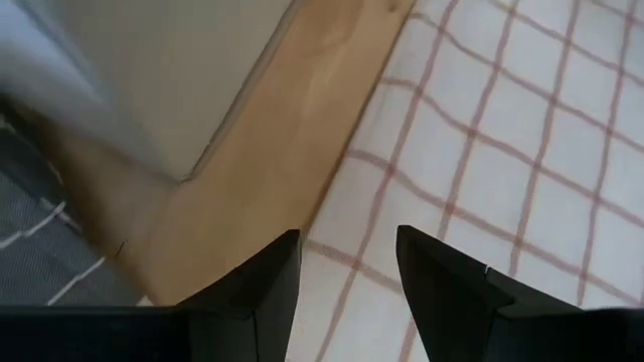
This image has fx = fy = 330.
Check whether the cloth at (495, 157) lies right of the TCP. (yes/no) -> Yes
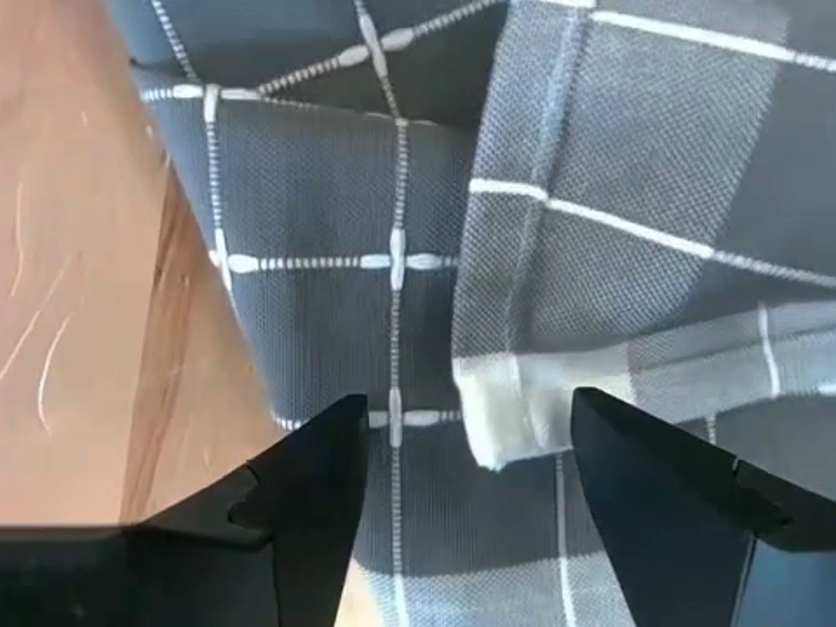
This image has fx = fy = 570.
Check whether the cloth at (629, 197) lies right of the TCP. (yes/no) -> Yes
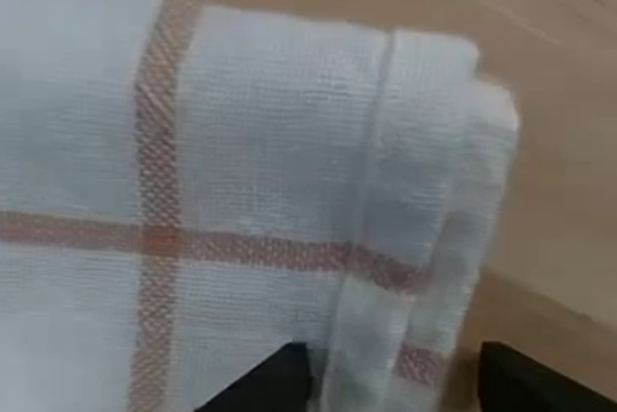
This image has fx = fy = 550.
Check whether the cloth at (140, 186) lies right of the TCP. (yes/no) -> No
